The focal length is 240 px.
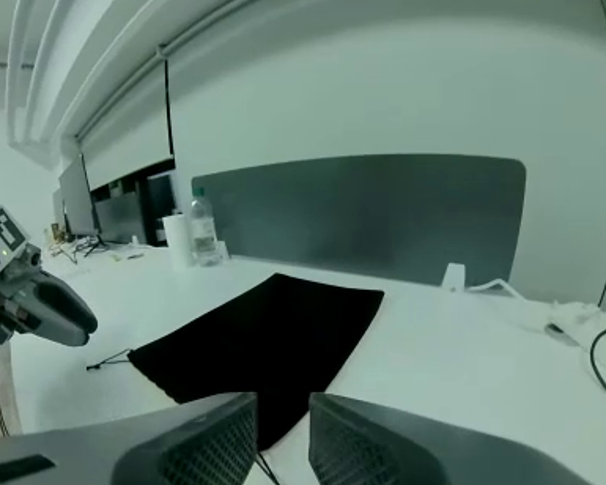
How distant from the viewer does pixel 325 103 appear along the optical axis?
0.716 meters

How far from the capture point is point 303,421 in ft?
0.598

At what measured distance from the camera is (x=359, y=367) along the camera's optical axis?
248 mm

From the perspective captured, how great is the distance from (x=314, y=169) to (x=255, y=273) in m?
0.278

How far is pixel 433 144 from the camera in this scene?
0.601 metres

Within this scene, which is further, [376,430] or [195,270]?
[195,270]

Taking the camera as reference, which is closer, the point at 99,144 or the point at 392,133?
the point at 392,133

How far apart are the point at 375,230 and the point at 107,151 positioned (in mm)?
2145

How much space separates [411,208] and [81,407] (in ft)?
1.918

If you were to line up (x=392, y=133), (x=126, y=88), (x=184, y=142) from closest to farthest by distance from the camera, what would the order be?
(x=392, y=133) < (x=184, y=142) < (x=126, y=88)

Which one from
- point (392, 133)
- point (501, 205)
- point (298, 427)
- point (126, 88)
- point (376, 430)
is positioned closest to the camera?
point (376, 430)

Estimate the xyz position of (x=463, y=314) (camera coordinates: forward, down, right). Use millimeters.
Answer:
(341, 109, 265)

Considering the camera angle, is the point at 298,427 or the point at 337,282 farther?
the point at 337,282

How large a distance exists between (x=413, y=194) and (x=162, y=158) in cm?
130.1

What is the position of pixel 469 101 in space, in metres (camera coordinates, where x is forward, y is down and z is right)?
(0.528, -0.381, 0.437)

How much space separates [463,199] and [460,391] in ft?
1.046

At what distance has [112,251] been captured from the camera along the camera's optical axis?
984mm

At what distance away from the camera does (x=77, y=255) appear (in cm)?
97.4

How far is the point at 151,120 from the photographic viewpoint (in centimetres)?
118.0

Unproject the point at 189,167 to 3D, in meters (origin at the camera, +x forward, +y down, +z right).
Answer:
(1.092, -0.380, -0.548)

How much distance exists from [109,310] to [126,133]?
1526 millimetres

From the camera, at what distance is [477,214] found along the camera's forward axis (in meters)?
0.376

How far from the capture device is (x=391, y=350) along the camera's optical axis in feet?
0.898
